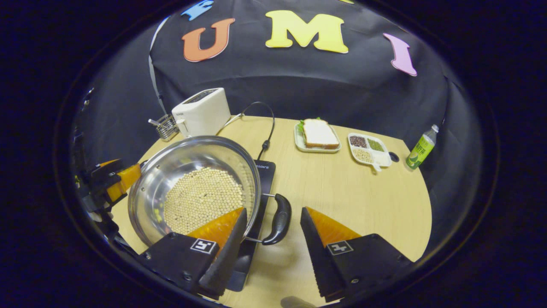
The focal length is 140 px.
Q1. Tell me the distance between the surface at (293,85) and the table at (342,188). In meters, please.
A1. ~0.517 m

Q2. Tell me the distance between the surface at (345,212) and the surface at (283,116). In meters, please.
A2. ~0.558 m

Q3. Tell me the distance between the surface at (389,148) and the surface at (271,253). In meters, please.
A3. ~0.595 m

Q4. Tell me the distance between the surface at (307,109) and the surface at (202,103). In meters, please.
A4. ~0.468 m

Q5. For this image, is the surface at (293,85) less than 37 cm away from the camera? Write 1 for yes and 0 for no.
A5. 0

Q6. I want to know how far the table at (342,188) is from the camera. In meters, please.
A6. ~0.321 m

